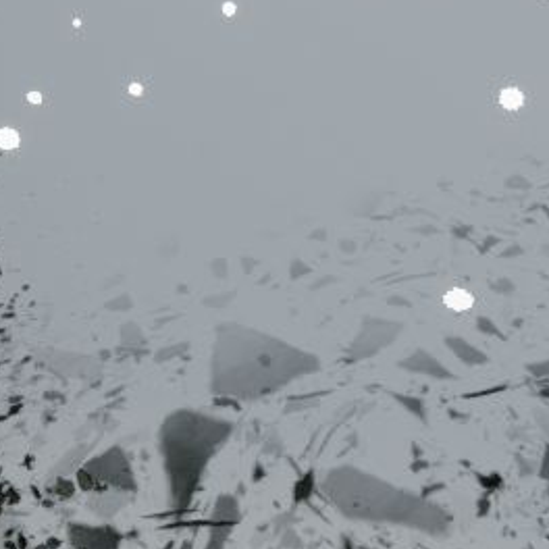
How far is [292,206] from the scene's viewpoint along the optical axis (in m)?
5.01

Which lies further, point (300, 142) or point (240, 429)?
point (300, 142)

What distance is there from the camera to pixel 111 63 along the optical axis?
7471mm

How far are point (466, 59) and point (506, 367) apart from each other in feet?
14.4

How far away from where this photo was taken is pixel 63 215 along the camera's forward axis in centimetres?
521

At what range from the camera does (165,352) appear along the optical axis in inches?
157

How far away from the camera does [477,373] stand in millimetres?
3598

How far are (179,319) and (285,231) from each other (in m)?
1.07

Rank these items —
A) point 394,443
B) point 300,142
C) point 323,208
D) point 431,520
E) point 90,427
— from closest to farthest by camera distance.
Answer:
point 431,520 → point 394,443 → point 90,427 → point 323,208 → point 300,142

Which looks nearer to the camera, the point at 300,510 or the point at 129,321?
the point at 300,510

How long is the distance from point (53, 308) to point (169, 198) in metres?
1.33

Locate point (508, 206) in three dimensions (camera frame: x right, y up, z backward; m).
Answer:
(1.76, 0.51, -4.80)

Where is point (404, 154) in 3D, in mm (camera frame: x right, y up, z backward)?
(1107, 1000, -5472)

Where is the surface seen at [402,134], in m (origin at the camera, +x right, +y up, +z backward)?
(1.14, 1.23, -5.74)

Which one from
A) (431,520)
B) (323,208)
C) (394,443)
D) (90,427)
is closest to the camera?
(431,520)

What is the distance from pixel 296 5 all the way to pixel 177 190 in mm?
4367

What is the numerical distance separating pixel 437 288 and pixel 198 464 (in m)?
1.84

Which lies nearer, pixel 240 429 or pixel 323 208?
pixel 240 429

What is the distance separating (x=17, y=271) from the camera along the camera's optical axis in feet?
15.5

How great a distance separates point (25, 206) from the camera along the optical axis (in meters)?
5.34

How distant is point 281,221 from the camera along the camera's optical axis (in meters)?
4.90

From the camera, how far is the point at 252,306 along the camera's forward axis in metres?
4.21

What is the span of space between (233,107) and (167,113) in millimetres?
620
